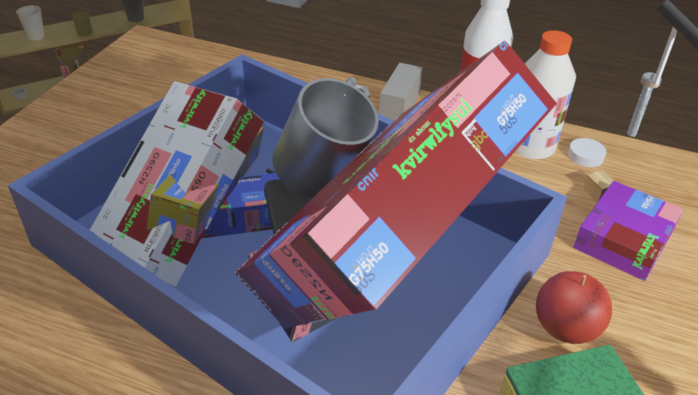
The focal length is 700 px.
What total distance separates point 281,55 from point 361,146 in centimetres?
229.4

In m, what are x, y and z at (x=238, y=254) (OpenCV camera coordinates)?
(-0.105, 0.054, 0.661)

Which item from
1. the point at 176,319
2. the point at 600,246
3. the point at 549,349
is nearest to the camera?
the point at 176,319

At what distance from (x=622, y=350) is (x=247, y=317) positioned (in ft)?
1.058

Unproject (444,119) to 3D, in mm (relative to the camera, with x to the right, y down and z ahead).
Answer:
(64, -52, 463)

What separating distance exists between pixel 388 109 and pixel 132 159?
0.318 m

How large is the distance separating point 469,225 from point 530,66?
0.609 feet

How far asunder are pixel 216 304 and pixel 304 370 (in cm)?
10.5

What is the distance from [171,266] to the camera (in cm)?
59.5

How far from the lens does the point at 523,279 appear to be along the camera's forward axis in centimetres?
62.4

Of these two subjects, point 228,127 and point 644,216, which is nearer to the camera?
point 228,127

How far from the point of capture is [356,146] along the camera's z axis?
0.600 metres

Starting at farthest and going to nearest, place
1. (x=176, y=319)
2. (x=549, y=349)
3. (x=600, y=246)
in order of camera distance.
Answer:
(x=600, y=246) → (x=549, y=349) → (x=176, y=319)

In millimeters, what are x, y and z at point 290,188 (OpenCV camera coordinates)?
(-54, -9, 648)

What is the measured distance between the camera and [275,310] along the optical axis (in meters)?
0.537

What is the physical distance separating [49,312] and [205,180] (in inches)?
7.07

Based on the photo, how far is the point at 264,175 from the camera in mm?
694

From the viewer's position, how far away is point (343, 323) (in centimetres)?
60.2

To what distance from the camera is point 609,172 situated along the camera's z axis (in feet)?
2.541

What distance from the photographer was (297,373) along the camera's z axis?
47.8 centimetres

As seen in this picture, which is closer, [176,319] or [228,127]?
[176,319]

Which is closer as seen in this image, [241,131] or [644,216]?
[241,131]

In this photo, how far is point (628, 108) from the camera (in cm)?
259.1
